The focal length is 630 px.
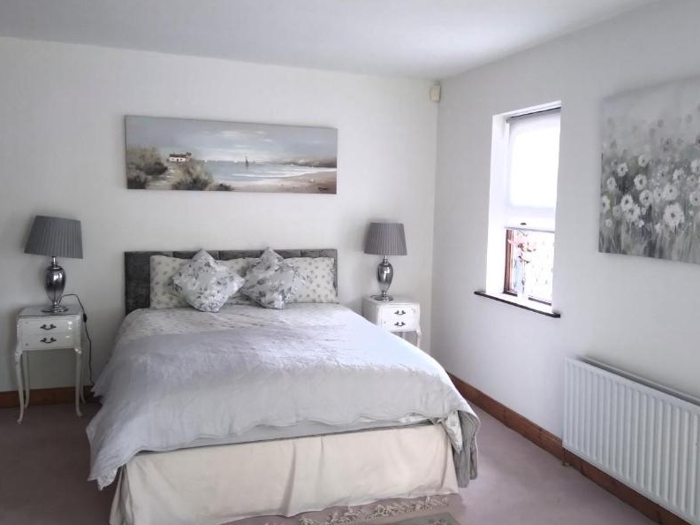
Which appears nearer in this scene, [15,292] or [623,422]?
[623,422]

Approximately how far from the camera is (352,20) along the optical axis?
3.59m

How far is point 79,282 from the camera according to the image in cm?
466

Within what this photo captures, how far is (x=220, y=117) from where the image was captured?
190 inches

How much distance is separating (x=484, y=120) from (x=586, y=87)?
1.14 m

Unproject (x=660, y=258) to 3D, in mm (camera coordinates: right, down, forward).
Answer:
(1507, -19, 2956)

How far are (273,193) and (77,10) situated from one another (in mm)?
1881

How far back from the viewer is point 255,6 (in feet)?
11.2

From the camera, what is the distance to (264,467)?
297cm

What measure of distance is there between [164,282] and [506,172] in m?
2.61

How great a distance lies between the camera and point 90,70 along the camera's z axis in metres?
4.53

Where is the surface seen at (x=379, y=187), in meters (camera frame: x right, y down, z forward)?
(0.25, -0.63, 5.28)

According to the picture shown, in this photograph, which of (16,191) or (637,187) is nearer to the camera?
(637,187)

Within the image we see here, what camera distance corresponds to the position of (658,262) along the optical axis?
3.02 metres

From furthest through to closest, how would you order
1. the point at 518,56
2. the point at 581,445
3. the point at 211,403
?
1. the point at 518,56
2. the point at 581,445
3. the point at 211,403

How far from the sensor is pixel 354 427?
3102 millimetres

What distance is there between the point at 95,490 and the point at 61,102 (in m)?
2.66

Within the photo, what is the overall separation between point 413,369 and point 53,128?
3098mm

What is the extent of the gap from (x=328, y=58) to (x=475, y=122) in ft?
3.93

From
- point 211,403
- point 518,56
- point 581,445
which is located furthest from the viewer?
point 518,56

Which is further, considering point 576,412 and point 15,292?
point 15,292

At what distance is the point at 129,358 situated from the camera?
333cm

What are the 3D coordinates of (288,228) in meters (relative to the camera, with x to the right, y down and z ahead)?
(-0.49, -0.27, 5.09)
